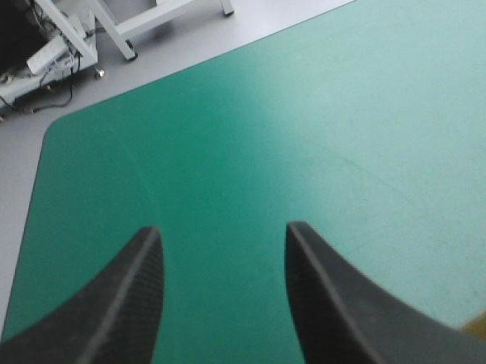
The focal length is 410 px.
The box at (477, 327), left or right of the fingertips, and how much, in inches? 7.3 right
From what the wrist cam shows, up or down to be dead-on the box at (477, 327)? down
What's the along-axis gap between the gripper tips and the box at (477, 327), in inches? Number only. 5.0
